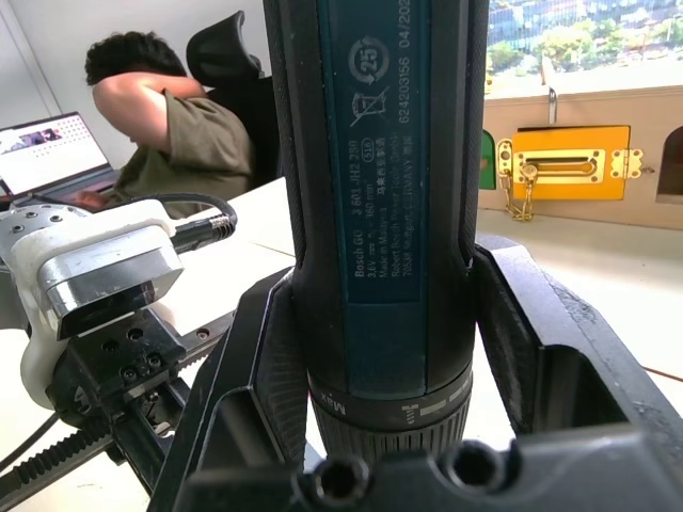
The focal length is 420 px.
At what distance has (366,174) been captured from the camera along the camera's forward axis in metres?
0.066

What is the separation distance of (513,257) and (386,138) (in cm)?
3.2

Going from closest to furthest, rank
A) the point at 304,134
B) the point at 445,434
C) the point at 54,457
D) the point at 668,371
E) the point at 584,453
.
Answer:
1. the point at 584,453
2. the point at 304,134
3. the point at 445,434
4. the point at 54,457
5. the point at 668,371

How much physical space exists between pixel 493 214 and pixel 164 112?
75.8 cm

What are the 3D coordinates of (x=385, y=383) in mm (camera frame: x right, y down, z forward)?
(9, 25, 80)

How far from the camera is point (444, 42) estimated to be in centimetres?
6.1

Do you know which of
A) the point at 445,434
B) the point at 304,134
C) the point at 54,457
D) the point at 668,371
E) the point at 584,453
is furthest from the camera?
the point at 668,371

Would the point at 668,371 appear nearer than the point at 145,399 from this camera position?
No

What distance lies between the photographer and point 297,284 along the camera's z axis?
0.266 ft

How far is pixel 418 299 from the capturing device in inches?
2.91

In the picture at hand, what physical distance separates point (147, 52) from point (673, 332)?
1.050m

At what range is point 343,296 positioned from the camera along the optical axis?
0.074 metres

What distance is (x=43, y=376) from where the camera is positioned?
0.174 metres

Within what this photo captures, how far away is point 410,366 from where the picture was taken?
79 millimetres

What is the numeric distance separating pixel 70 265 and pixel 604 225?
17.21 inches

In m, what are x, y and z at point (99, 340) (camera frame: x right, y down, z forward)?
(-0.097, 0.036, 0.167)

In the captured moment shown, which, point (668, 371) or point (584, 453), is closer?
point (584, 453)

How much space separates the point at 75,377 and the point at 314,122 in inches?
6.44

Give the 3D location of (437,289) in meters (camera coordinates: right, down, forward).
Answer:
(0.017, 0.007, 0.074)

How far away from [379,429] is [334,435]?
0.040 feet

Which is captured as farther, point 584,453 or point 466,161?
point 466,161

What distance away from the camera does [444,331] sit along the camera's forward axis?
0.078 m

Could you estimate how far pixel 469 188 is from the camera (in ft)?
0.232
